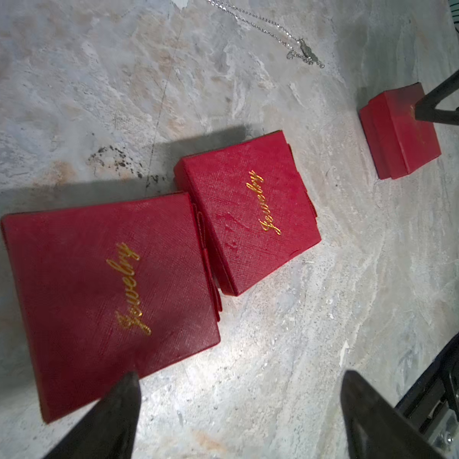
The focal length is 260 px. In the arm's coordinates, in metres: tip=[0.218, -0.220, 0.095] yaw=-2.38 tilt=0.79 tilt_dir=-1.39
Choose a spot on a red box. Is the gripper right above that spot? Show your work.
Red box: pixel (243, 182)
Where the gripper would land: (193, 347)
Gap right in the image ≈ 0.032 m
Gap up in the image ≈ 0.094 m
Image right, in the arm's axes = (cos(yaw), sin(yaw)) = (cos(-2.38), sin(-2.38)) = (-0.724, -0.690)
Image up, in the arm's axes = (-sin(yaw), cos(yaw)) = (0.690, -0.724)
Move = gap right × image right + gap up × image up = 0.032 × (-0.724, -0.690) + 0.094 × (0.690, -0.724) = (0.042, -0.090) m
Target = tip + move = (0.218, -0.220) + (0.042, -0.090) = (0.260, -0.310) m
Distance to move = √(0.042² + (-0.090)²) = 0.099 m
Lined up (within 0.02 m)? 0.099 ≥ 0.02, so no
